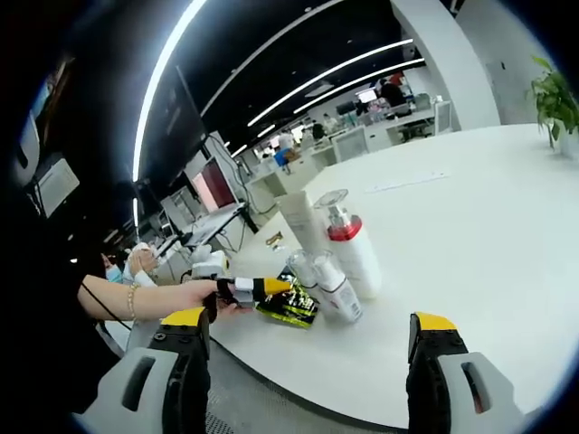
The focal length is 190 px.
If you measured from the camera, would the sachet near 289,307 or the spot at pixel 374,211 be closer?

sachet near 289,307

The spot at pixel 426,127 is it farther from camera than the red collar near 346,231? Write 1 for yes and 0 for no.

1

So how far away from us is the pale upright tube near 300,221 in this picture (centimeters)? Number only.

24.1

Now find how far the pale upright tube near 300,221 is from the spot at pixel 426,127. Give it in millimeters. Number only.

3297

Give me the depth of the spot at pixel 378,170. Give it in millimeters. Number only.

733

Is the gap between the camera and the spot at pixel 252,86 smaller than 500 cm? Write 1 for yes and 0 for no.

1

